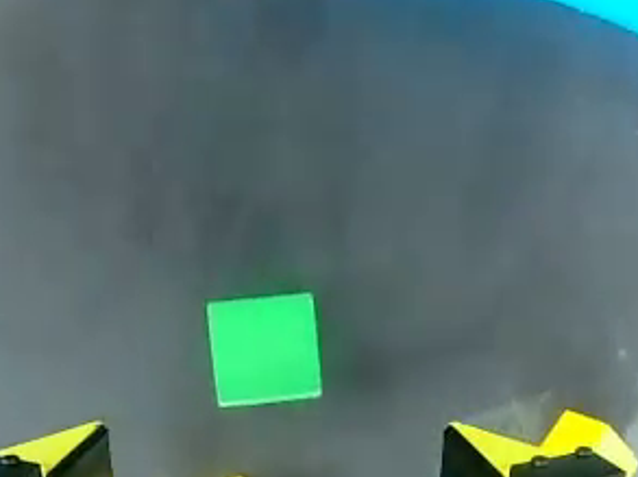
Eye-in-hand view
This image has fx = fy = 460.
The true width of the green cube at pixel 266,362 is three centimetres.
